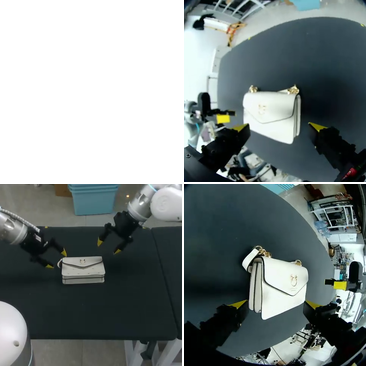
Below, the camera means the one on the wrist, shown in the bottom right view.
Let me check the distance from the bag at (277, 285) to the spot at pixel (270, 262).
about 0.052 m
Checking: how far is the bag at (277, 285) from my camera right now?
about 0.172 m
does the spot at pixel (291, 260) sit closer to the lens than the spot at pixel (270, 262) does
nope
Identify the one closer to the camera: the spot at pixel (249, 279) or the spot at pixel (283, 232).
the spot at pixel (249, 279)
